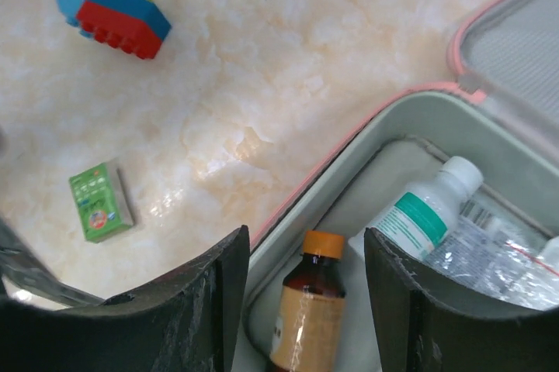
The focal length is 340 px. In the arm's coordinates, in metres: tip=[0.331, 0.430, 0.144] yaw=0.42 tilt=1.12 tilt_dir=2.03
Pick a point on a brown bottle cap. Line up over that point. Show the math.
Brown bottle cap: pixel (323, 243)
Going straight down, the gripper lands at: (316, 247)
Error right in the image ≈ 0.005 m
Error up in the image ≈ 0.003 m
Image right, in the arm's axes = (cos(yaw), sin(yaw)) = (cos(0.42), sin(0.42)) = (0.913, 0.408)
Image up, in the arm's axes = (-sin(yaw), cos(yaw)) = (-0.408, 0.913)
Move = error right * image right + error up * image up = 0.005 * (0.913, 0.408) + 0.003 * (-0.408, 0.913) = (0.003, 0.005) m
New position = tip + move = (0.331, 0.430) + (0.003, 0.005) = (0.334, 0.435) m
Distance to move = sqrt(0.003^2 + 0.005^2) = 0.006 m
Already lined up (within 0.02 m)? 0.006 < 0.02, so yes
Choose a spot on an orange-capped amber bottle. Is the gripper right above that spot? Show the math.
Orange-capped amber bottle: pixel (307, 328)
Going straight down, the gripper lands at: (316, 247)
Error right in the image ≈ -0.005 m
Error up in the image ≈ -0.051 m
Image right, in the arm's axes = (cos(yaw), sin(yaw)) = (cos(0.42), sin(0.42)) = (0.913, 0.408)
Image up, in the arm's axes = (-sin(yaw), cos(yaw)) = (-0.408, 0.913)
Move = error right * image right + error up * image up = -0.005 * (0.913, 0.408) + (-0.051) * (-0.408, 0.913) = (0.016, -0.049) m
New position = tip + move = (0.331, 0.430) + (0.016, -0.049) = (0.347, 0.381) m
Distance to move = sqrt(0.016^2 + (-0.049)^2) = 0.052 m
Lined up (within 0.02 m)? 0.052 >= 0.02, so no
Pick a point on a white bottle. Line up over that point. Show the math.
White bottle: pixel (417, 221)
Going straight down, the gripper lands at: (316, 247)
Error right in the image ≈ 0.066 m
Error up in the image ≈ 0.016 m
Image right, in the arm's axes = (cos(yaw), sin(yaw)) = (cos(0.42), sin(0.42)) = (0.913, 0.408)
Image up, in the arm's axes = (-sin(yaw), cos(yaw)) = (-0.408, 0.913)
Move = error right * image right + error up * image up = 0.066 * (0.913, 0.408) + 0.016 * (-0.408, 0.913) = (0.054, 0.042) m
New position = tip + move = (0.331, 0.430) + (0.054, 0.042) = (0.385, 0.472) m
Distance to move = sqrt(0.054^2 + 0.042^2) = 0.068 m
Already lined up (within 0.02 m)? 0.068 >= 0.02, so no
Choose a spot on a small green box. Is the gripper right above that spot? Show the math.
Small green box: pixel (96, 187)
Going straight down, the gripper lands at: (316, 247)
Error right in the image ≈ -0.183 m
Error up in the image ≈ 0.050 m
Image right, in the arm's axes = (cos(yaw), sin(yaw)) = (cos(0.42), sin(0.42)) = (0.913, 0.408)
Image up, in the arm's axes = (-sin(yaw), cos(yaw)) = (-0.408, 0.913)
Move = error right * image right + error up * image up = -0.183 * (0.913, 0.408) + 0.050 * (-0.408, 0.913) = (-0.187, -0.029) m
New position = tip + move = (0.331, 0.430) + (-0.187, -0.029) = (0.144, 0.401) m
Distance to move = sqrt((-0.187)^2 + (-0.029)^2) = 0.189 m
Lined up (within 0.02 m)? 0.189 >= 0.02, so no
